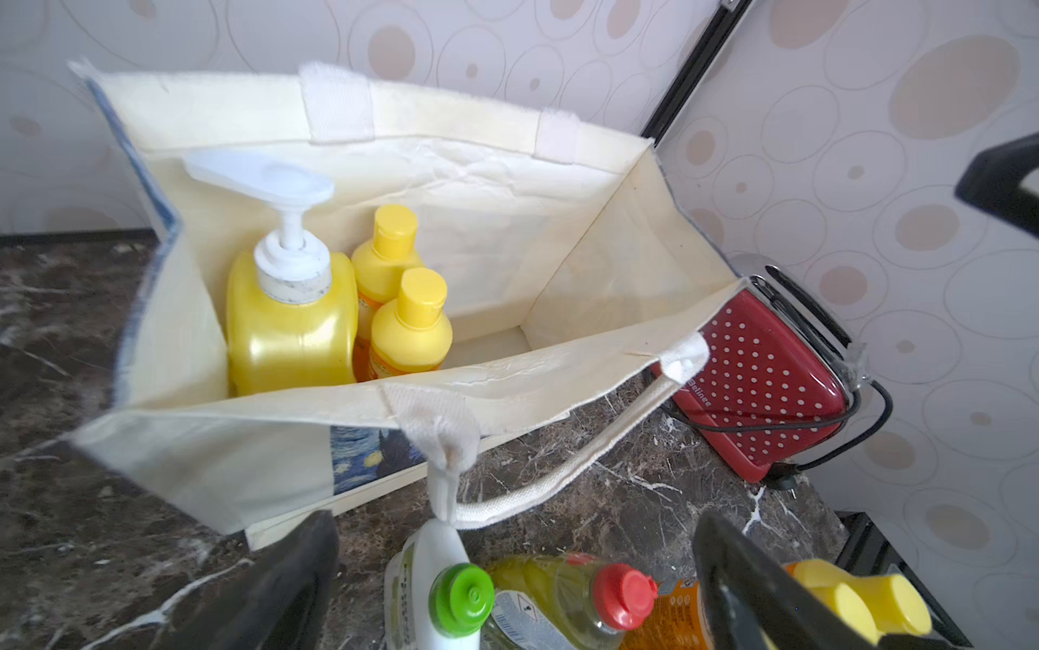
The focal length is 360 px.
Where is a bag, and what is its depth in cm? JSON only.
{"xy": [590, 280], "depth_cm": 40.5}
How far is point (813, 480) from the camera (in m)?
0.655
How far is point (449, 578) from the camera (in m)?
0.184
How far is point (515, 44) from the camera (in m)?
0.505
